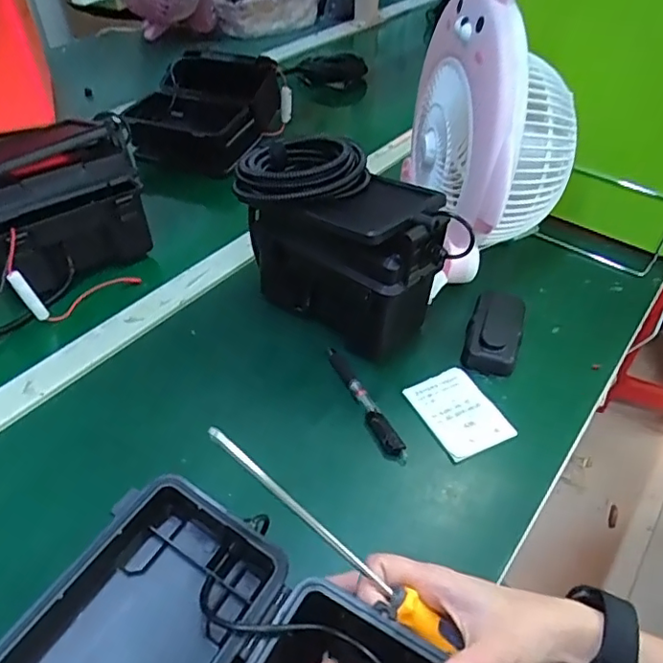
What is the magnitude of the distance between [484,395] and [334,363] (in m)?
0.143

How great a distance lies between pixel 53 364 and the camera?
1.809ft

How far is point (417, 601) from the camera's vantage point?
338 millimetres

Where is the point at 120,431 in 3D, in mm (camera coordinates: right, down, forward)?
(-190, 90, 516)

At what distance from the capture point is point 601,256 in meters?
0.679

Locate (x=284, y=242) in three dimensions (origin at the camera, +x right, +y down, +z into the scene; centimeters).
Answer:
(-4.4, -8.3, 53.8)

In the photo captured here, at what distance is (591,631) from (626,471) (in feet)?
3.577

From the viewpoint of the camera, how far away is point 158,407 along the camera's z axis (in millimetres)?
531

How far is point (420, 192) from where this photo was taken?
1.763ft

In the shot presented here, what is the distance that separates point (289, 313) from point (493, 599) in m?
0.355

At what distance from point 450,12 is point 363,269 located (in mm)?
331

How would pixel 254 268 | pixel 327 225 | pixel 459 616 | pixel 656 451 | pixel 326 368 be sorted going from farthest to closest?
pixel 656 451 > pixel 254 268 > pixel 326 368 > pixel 327 225 > pixel 459 616

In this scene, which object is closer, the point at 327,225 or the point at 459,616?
the point at 459,616

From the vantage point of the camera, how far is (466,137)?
56.5 centimetres

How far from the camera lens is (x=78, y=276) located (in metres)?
0.649

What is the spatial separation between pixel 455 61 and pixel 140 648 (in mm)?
574

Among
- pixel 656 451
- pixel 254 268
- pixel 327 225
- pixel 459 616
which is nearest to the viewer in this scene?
pixel 459 616

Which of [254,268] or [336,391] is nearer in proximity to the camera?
[336,391]

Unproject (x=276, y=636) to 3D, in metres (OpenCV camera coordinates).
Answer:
(-0.030, 0.165, 0.310)

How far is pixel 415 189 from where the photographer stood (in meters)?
0.542

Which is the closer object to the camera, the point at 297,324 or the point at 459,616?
the point at 459,616

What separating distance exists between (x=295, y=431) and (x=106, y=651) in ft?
0.771

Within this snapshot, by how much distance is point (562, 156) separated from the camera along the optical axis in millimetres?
560
